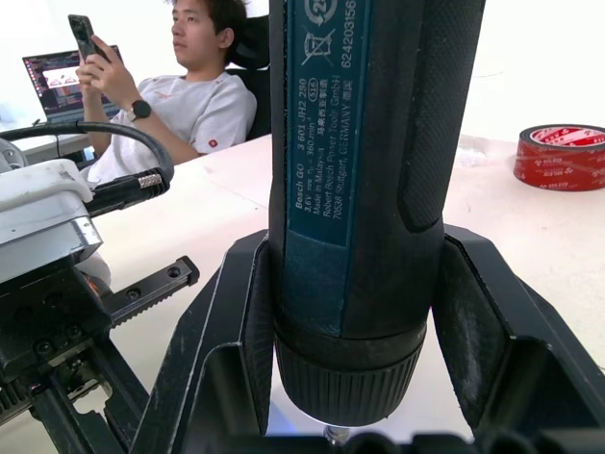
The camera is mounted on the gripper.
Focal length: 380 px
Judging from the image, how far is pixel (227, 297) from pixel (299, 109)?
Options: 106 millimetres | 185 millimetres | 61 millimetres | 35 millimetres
35 millimetres
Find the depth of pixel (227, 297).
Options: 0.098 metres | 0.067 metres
0.067 metres
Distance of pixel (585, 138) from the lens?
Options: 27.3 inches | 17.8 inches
17.8 inches
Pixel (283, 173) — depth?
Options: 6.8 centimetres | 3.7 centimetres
6.8 centimetres
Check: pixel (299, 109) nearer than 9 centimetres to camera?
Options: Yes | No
Yes
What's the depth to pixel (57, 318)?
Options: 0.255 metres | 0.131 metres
0.131 metres
